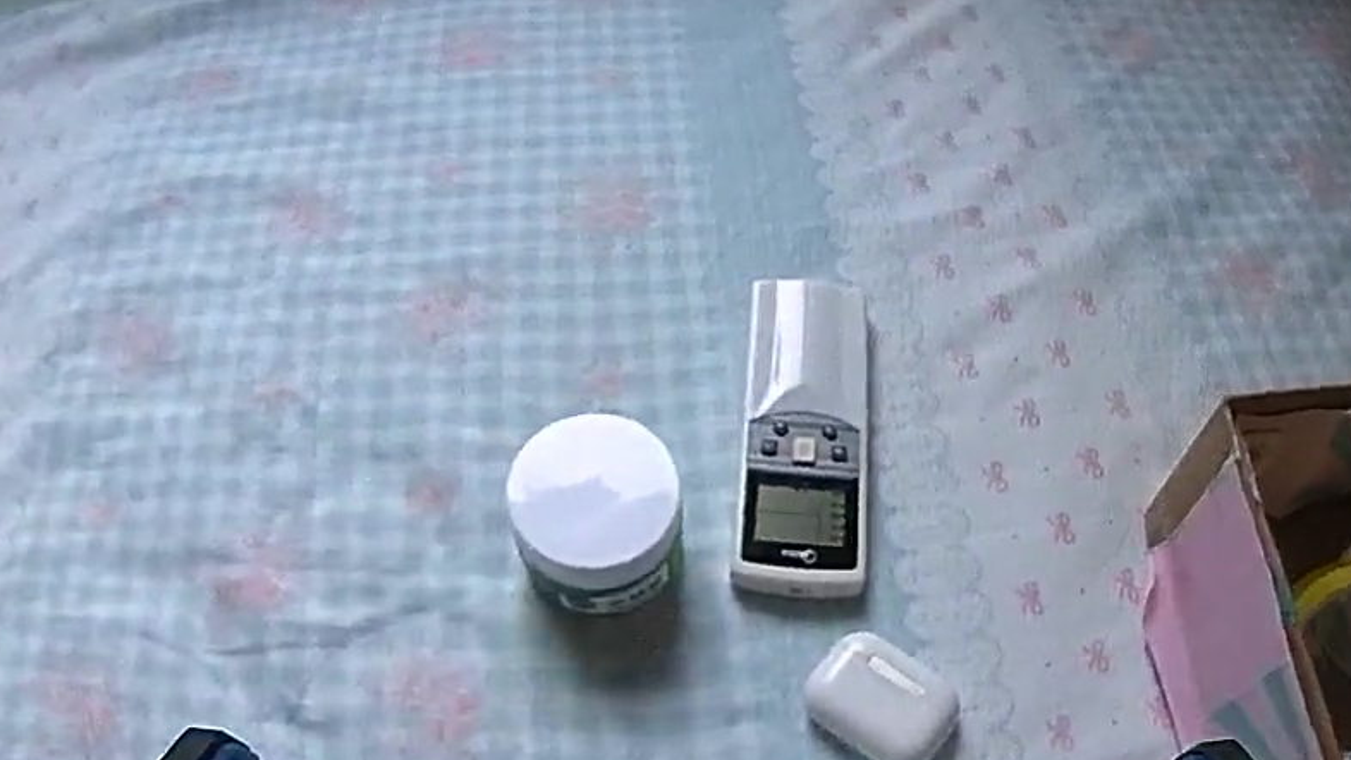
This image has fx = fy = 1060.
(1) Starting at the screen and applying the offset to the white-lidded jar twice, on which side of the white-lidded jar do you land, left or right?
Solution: left
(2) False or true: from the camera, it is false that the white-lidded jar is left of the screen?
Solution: false
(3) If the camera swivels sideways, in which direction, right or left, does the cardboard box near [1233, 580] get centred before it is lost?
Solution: right
